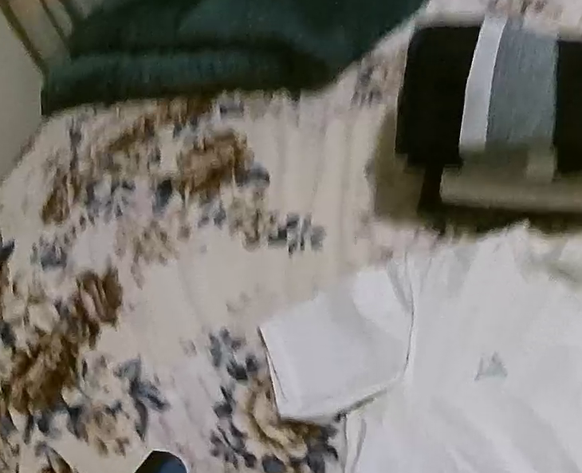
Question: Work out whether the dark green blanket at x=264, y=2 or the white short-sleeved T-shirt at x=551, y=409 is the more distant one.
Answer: dark green blanket

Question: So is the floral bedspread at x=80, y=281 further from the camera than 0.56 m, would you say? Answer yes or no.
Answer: yes

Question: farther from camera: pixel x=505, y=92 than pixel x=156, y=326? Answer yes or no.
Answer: no

